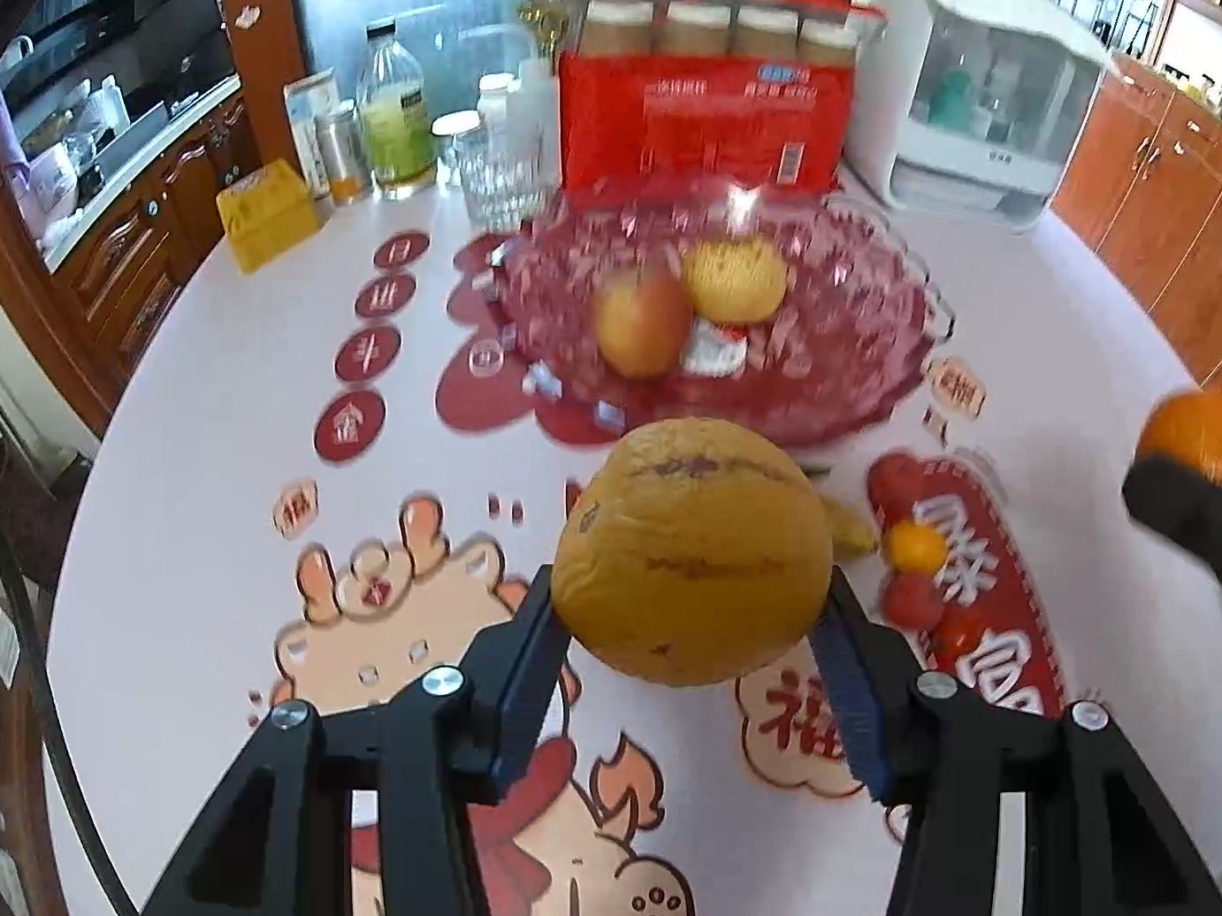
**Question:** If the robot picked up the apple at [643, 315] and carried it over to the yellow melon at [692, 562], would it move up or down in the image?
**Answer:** Down

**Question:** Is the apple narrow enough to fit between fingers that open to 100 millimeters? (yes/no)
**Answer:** Yes

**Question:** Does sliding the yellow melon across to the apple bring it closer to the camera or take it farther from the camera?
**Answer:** Farther

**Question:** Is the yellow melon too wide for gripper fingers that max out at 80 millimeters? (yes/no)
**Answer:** No

